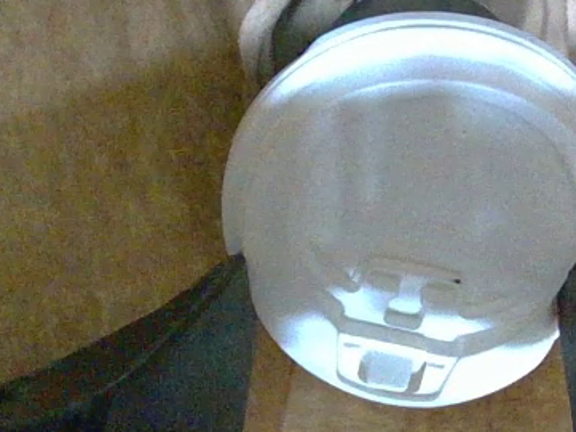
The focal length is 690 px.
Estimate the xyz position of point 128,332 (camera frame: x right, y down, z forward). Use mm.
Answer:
(-22, 16, 104)

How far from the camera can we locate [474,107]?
129 millimetres

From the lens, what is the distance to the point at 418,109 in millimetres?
132

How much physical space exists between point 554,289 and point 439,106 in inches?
1.82

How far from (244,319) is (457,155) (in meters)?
0.052

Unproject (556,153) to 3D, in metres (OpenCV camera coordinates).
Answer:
(0.053, -0.012, 0.129)

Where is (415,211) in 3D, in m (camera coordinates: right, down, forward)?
(0.027, -0.001, 0.141)

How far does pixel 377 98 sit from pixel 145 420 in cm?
7.3

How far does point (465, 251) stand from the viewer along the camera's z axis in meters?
0.143

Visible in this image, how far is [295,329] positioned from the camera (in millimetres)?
151

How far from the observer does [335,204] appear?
0.144 metres

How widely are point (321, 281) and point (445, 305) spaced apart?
0.028 m

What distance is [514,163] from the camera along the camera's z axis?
0.133 meters

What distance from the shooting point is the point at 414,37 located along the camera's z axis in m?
0.125

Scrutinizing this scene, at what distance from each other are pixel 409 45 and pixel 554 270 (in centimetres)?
5.6

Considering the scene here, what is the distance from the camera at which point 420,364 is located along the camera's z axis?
151 millimetres

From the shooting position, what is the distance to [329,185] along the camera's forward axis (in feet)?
0.468

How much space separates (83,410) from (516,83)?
9.2 centimetres
